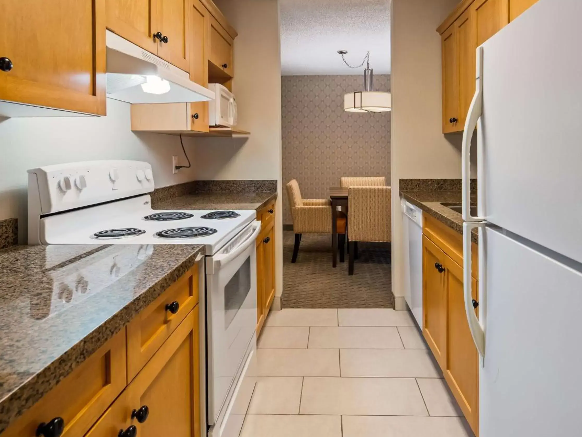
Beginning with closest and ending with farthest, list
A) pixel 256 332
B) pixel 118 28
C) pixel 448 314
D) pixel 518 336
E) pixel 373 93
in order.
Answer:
pixel 518 336 → pixel 118 28 → pixel 448 314 → pixel 256 332 → pixel 373 93

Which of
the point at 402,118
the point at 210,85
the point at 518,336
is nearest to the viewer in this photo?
the point at 518,336

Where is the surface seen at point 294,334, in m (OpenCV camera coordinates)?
(0.02, 0.73, 2.98)

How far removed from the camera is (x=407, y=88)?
330 centimetres

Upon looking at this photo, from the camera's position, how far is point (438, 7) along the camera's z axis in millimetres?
3248

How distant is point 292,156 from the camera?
7.24m

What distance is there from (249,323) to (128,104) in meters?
1.27

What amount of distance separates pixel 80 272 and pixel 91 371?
0.38 m

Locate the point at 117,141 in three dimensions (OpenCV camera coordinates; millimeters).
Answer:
(-812, -361, 2293)

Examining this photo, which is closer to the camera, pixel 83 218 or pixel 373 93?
pixel 83 218

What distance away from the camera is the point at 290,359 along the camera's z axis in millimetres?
2604

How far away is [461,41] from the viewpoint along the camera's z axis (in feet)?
9.05

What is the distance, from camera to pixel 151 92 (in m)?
2.00

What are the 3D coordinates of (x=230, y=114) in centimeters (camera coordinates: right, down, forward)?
(-39, -67, 309)

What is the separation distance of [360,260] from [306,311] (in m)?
1.85

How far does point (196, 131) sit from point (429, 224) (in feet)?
4.58

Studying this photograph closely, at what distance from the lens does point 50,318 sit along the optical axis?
79 cm

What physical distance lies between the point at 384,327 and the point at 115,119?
201cm

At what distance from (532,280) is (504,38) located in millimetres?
528

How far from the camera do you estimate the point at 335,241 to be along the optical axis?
4.81m

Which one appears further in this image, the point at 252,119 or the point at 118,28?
the point at 252,119

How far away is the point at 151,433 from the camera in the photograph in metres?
1.05

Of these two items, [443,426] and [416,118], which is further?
[416,118]
